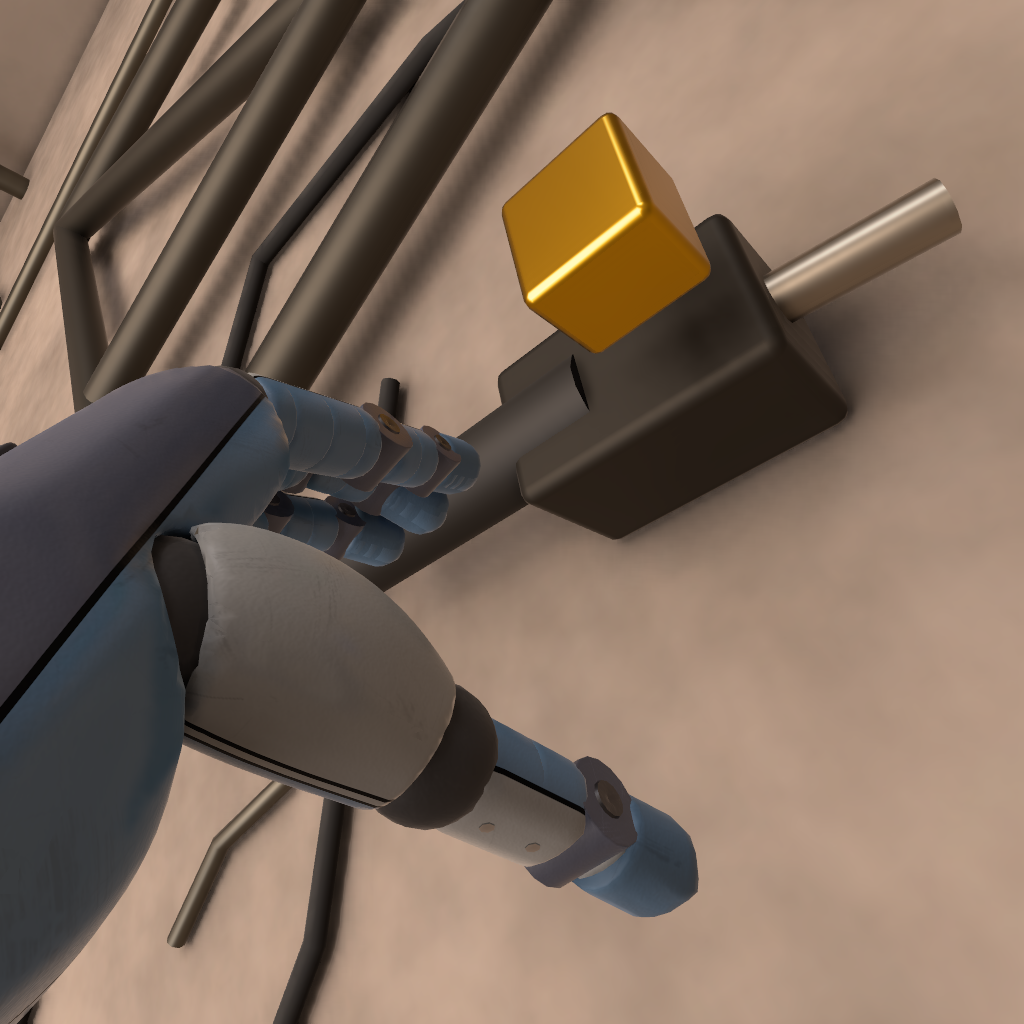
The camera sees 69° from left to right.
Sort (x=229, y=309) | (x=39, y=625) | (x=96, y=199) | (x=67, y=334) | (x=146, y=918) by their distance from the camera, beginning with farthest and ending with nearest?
1. (x=96, y=199)
2. (x=67, y=334)
3. (x=229, y=309)
4. (x=146, y=918)
5. (x=39, y=625)

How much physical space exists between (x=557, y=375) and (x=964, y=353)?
0.622 feet

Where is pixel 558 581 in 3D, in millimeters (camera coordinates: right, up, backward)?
(29, -44, -468)

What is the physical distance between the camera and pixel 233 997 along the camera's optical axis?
57.1cm

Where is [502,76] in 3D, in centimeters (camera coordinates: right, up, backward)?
(-0.8, 35.3, -60.2)

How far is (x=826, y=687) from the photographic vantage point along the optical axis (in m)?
0.345

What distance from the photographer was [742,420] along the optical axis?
350 mm

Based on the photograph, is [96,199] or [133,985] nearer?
[133,985]

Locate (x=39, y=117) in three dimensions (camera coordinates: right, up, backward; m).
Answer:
(-1.464, 1.223, -2.302)

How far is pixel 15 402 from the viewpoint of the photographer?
1597 millimetres

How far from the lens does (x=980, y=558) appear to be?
0.318 meters

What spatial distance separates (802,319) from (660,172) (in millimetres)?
135

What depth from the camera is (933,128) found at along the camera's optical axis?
0.384 metres

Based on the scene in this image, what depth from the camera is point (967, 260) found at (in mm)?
355

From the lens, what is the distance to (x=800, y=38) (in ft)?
1.498

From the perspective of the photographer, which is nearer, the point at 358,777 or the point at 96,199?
the point at 358,777

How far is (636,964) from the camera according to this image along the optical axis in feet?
1.211

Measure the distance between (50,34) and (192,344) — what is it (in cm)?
191.5

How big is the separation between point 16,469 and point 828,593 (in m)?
0.349

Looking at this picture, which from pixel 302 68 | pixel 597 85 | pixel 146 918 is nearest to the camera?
pixel 597 85

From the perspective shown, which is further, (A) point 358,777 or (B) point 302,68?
(B) point 302,68

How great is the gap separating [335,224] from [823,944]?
59.6 centimetres

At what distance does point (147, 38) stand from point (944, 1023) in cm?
208.2
